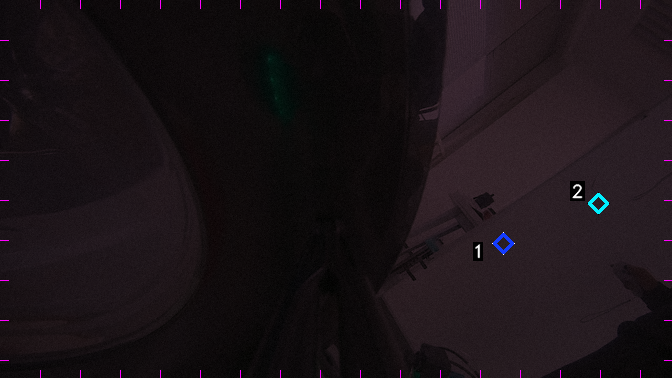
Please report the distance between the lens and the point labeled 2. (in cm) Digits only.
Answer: 126
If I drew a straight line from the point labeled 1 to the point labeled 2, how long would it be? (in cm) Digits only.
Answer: 49
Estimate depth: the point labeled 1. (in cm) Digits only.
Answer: 146
